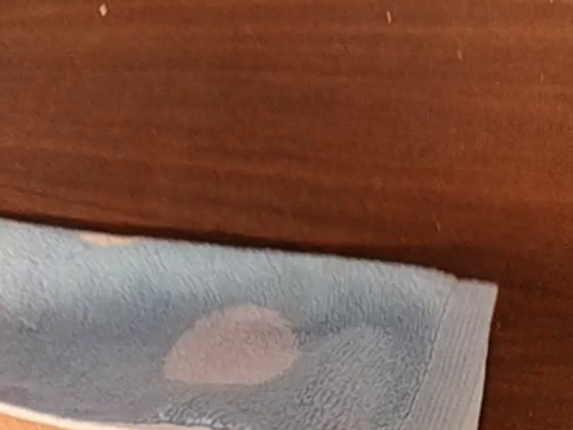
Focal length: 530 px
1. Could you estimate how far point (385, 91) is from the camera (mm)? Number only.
216
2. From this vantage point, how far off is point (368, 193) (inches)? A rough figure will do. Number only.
8
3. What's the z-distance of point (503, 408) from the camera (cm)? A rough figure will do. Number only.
17
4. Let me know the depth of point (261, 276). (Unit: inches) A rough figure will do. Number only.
8
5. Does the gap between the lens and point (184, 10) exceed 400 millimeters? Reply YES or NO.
NO.
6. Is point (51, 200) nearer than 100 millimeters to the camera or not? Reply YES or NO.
NO.
